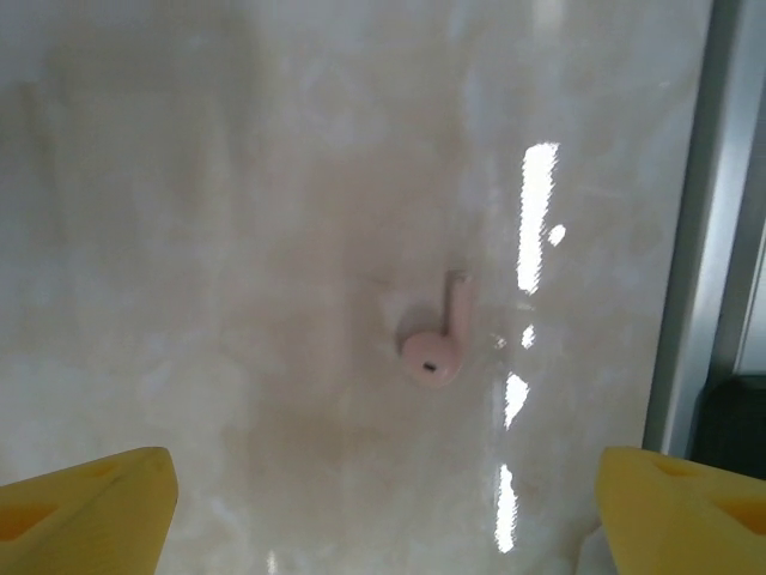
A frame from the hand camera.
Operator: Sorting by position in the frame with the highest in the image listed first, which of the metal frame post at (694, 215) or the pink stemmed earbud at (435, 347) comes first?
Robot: the metal frame post
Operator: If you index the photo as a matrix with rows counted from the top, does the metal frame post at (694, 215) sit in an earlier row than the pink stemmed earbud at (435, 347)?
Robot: yes
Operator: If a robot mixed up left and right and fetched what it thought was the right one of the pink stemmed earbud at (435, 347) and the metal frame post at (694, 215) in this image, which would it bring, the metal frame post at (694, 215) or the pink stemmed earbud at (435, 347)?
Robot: the pink stemmed earbud
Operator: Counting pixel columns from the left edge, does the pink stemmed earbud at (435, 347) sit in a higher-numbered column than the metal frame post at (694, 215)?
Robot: no
